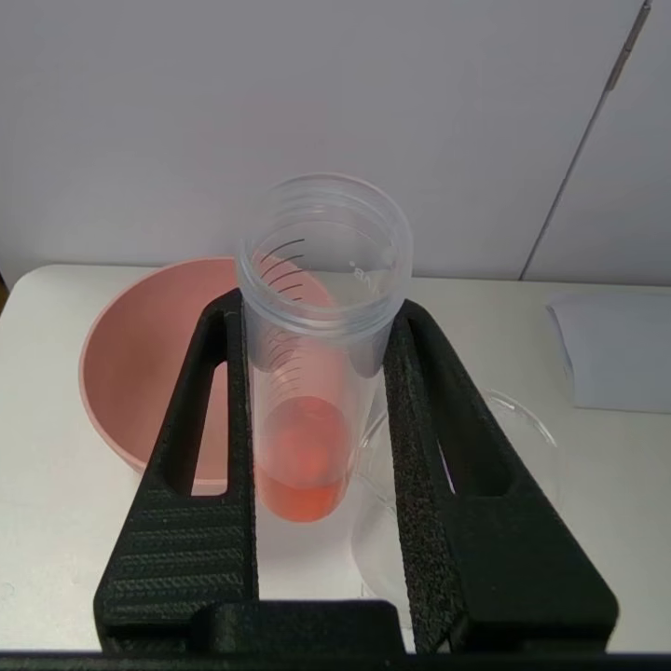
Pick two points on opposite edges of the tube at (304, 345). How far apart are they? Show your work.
True span ≈ 2.8 cm
Opposite edges: (245, 329), (381, 366)
Span in pixels = √((381 - 245)² + (366 - 329)²) = 141 px
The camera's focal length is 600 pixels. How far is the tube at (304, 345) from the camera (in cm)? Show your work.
Distance = focal length × true span / span in pixels = 600 × 2.8 / 141 = 11.9 cm
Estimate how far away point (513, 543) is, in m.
0.071
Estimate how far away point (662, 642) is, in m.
0.298
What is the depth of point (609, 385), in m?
0.391
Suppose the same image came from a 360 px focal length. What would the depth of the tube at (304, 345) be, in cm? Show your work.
Distance = focal length × true span / span in pixels = 360 × 2.8 / 141 = 7.1 cm
